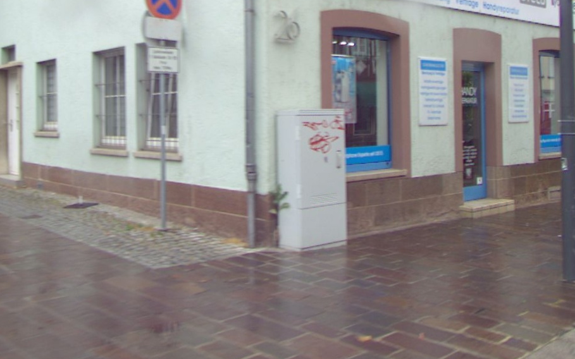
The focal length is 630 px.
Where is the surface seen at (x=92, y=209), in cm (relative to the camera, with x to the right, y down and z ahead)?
(-276, 44, 872)

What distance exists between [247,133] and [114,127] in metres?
3.65

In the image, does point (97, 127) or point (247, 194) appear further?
point (97, 127)

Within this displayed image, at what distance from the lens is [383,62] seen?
29.1 ft

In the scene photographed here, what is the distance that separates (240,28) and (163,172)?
2267 mm

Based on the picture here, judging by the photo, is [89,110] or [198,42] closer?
[198,42]

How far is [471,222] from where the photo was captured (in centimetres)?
947

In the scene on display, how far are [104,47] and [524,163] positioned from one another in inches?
273

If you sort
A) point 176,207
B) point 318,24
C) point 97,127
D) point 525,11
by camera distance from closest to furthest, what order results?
point 318,24 → point 176,207 → point 97,127 → point 525,11

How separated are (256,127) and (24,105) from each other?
21.2ft

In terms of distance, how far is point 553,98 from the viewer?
13135 millimetres

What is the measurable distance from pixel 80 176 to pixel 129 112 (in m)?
1.83

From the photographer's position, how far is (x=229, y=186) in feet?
24.3

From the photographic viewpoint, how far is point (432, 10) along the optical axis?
9021 millimetres

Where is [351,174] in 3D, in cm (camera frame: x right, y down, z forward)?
(74, -7, 789)

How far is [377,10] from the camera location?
8.11 m

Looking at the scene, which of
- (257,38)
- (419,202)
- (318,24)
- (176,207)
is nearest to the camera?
(257,38)

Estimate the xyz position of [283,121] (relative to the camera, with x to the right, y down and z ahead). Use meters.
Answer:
(-0.05, -0.60, 6.88)

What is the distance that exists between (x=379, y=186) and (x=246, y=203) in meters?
1.91

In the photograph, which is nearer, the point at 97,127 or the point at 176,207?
the point at 176,207

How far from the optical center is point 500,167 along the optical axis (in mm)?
10532

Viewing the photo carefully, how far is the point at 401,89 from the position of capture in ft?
28.5

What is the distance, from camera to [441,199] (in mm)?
9341
